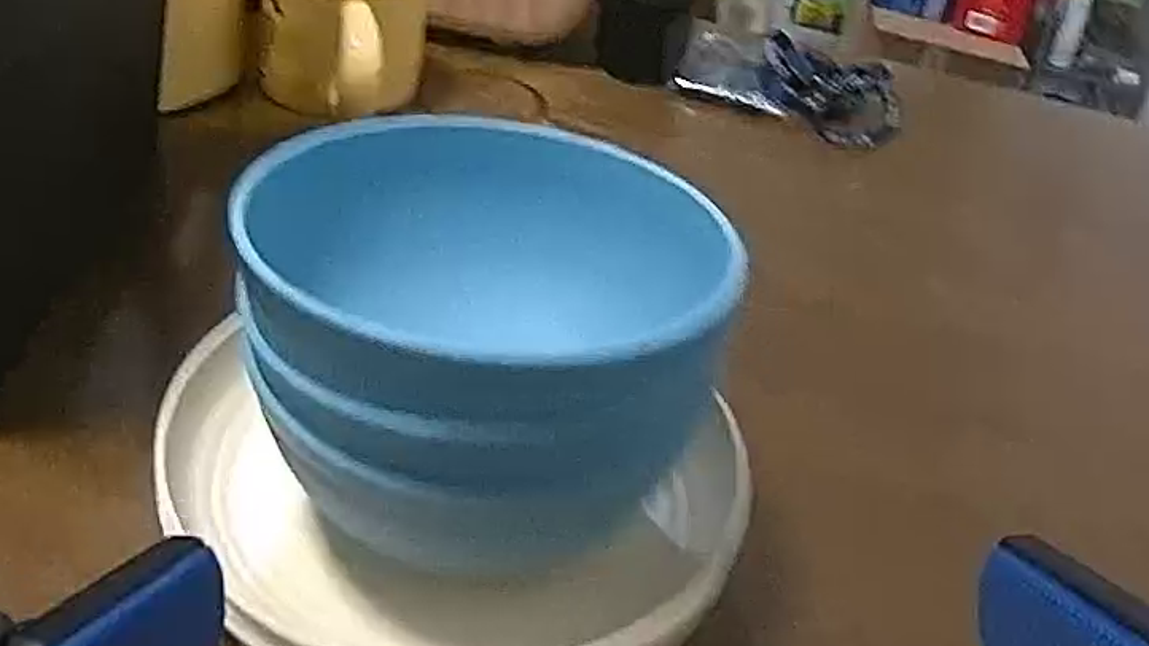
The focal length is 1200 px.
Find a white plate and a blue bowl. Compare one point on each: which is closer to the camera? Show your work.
White plate: at (357, 626), depth ≈ 36.5 cm
Blue bowl: at (543, 288), depth ≈ 42.5 cm
Depths: 36.5 < 42.5
Closer: white plate
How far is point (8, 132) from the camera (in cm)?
42.8
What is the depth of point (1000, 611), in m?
0.140
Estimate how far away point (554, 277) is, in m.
0.424
